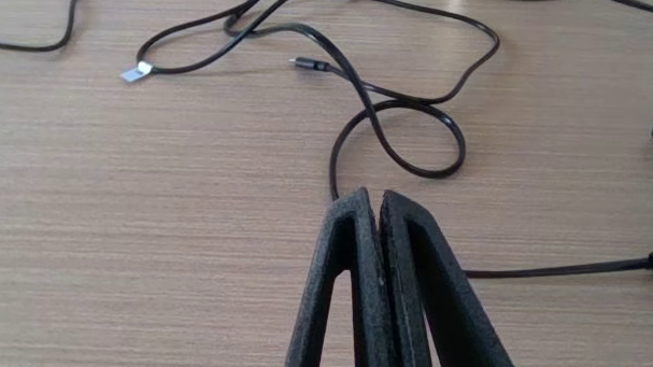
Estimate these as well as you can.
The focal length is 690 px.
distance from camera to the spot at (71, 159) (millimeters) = 363
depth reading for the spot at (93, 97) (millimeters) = 402
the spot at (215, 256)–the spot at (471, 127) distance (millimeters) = 169
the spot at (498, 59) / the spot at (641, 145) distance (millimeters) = 105
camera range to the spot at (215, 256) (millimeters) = 318
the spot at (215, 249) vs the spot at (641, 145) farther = spot at (641, 145)
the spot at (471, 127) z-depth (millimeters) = 399
